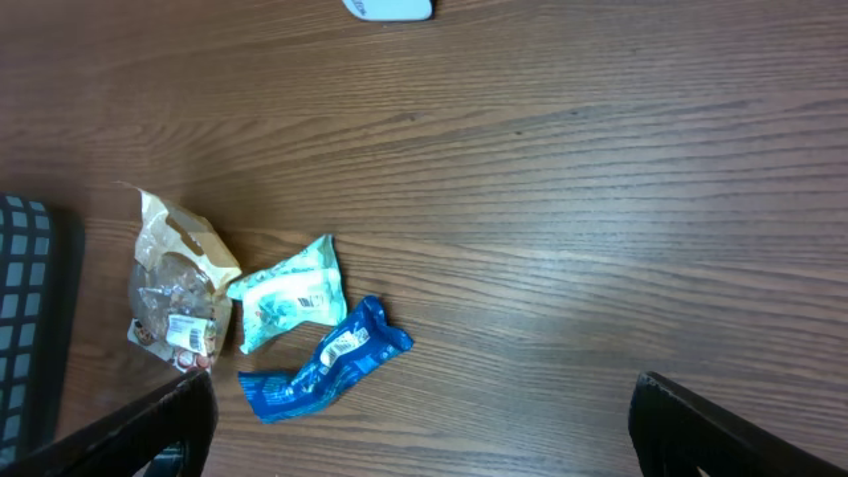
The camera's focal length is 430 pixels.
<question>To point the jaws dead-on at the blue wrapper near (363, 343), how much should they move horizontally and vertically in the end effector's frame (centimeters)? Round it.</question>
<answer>The gripper should go 5 centimeters left and 17 centimeters down.</answer>
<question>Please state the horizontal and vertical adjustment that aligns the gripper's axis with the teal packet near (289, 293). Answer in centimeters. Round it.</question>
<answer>In the gripper frame, pointing the fingers straight at the teal packet near (289, 293) calls for a shift of 12 centimeters left and 14 centimeters down.</answer>
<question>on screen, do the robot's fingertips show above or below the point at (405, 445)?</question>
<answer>The robot's fingertips appear above the point at (405, 445) in the image.</answer>
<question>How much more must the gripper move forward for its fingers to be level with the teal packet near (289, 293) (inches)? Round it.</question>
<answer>10 inches in the pointing direction.</answer>
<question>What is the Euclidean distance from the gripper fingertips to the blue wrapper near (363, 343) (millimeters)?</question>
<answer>It's 285 millimeters.</answer>
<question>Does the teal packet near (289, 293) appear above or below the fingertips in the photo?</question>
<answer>In the photo, the teal packet near (289, 293) is above the fingertips.</answer>
